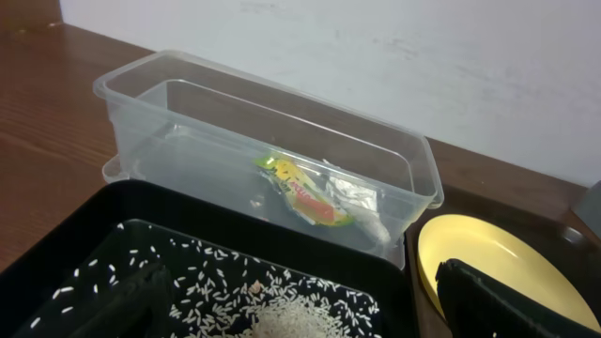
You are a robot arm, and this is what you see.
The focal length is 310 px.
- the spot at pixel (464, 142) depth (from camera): 608 millimeters
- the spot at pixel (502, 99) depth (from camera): 553 millimeters
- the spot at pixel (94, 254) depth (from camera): 245 millimeters
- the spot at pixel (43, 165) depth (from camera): 307 millimeters
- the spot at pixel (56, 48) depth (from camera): 509 millimeters
